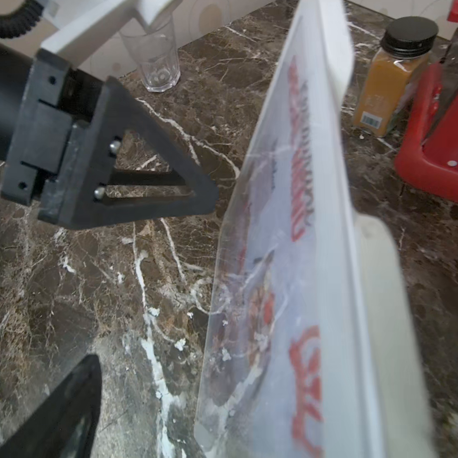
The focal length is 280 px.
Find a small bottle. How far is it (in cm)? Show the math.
Pixel: (398, 66)
Endpoints: (371, 63), (417, 84)
Size in pixels = √((417 − 371)² + (84 − 63)²) = 51 px
Actual size ≈ 4.8 cm
Distance = focal length × actual size / size in pixels = 280 × 4.8 / 51 = 26.4 cm
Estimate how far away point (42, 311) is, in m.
0.294
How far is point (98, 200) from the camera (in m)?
0.134
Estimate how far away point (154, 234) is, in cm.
31.7
